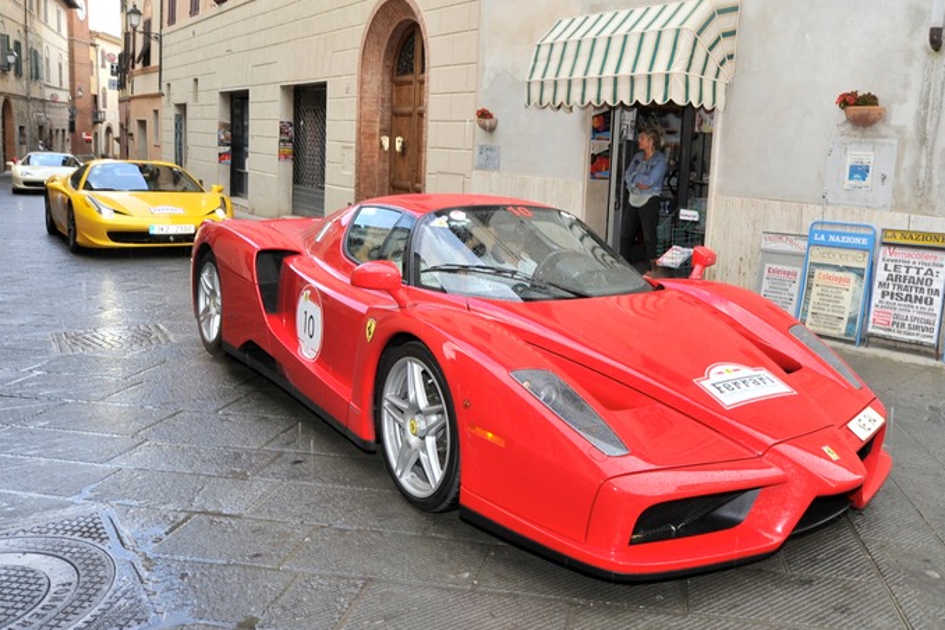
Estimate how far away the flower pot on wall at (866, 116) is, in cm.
642.6
